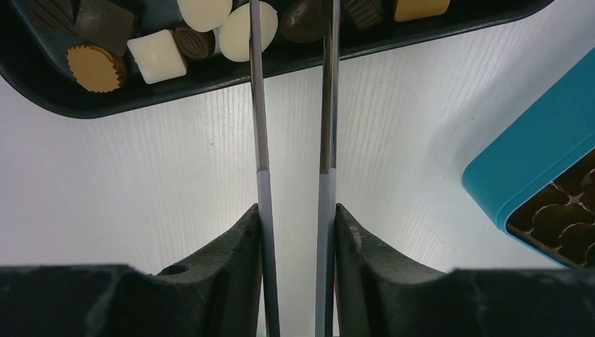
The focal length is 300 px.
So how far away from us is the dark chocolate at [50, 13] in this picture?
I'd say 16.7 cm.

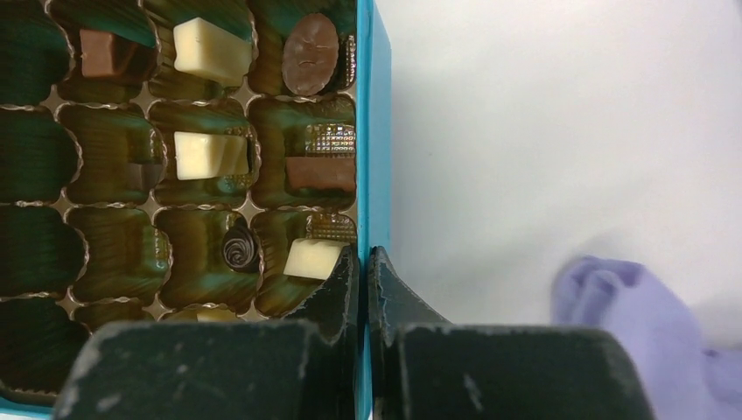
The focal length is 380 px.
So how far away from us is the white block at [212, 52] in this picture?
I'd say 15.8 cm.

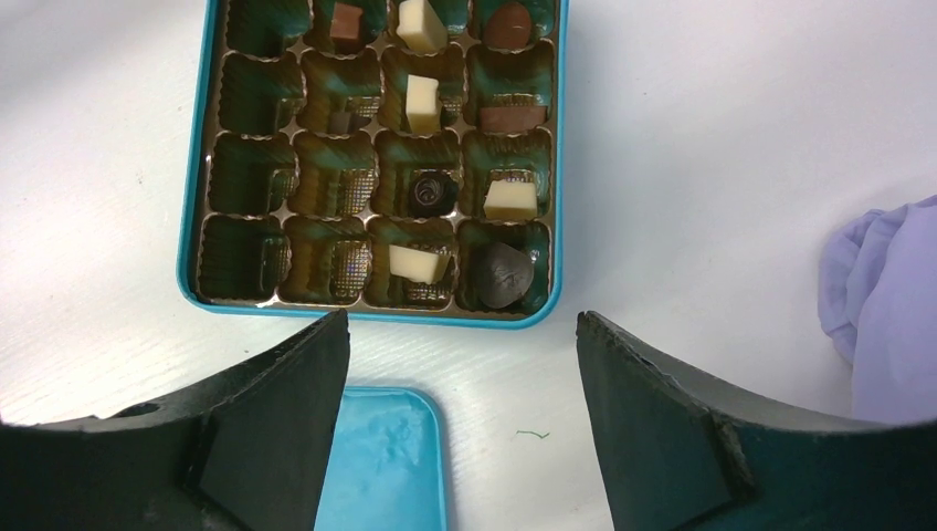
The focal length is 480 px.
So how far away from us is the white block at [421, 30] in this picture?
I'd say 24.4 cm.

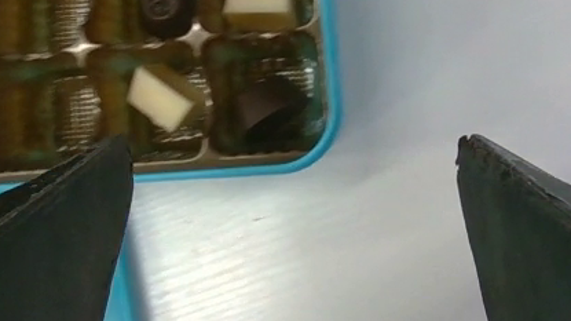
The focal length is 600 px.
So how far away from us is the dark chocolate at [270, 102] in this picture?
I'd say 22.5 cm.

